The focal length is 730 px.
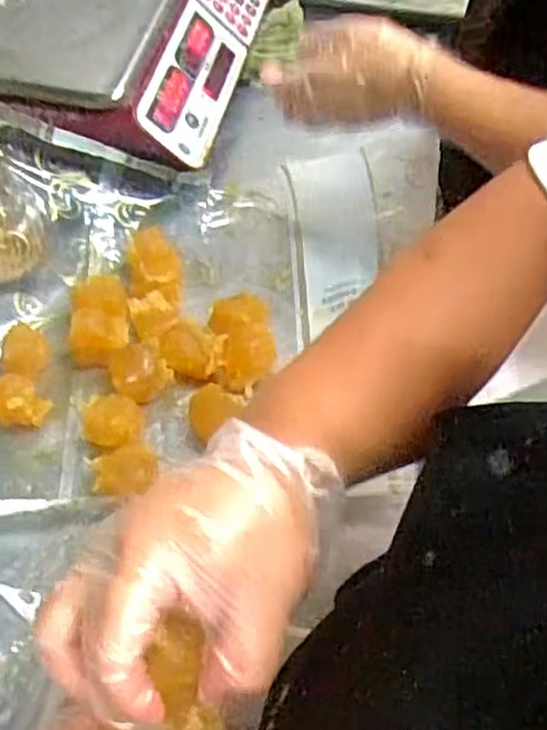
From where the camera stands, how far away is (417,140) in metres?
0.650

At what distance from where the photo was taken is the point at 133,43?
30.68 inches

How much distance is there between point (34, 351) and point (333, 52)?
0.351 meters

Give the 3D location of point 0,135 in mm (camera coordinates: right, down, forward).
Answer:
(-254, -212, 685)

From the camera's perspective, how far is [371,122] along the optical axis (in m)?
0.650

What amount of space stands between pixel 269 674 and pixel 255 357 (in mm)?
363

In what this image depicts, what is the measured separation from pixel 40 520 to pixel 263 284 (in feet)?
0.996

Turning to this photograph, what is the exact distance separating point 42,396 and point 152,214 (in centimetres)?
24.3

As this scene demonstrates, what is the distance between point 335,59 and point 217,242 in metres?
0.209

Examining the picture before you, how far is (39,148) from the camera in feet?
2.303

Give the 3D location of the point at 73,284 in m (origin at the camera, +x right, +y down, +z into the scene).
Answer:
(-0.196, -0.077, 0.713)

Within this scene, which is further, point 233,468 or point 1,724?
point 1,724

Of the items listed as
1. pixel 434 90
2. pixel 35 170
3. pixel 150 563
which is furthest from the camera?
pixel 35 170

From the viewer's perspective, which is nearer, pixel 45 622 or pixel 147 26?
pixel 45 622

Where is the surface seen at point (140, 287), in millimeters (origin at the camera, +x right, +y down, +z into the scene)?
(-119, -68, 652)

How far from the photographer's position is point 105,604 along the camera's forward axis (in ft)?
0.894

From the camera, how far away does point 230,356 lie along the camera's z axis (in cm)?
62.5

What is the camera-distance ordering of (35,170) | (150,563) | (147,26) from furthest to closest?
(147,26) > (35,170) > (150,563)

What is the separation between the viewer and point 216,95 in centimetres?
82.6

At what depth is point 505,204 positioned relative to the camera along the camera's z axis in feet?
1.128

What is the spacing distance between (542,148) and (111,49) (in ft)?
1.786

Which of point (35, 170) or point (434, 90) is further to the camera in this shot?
point (35, 170)

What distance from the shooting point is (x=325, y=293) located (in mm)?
694
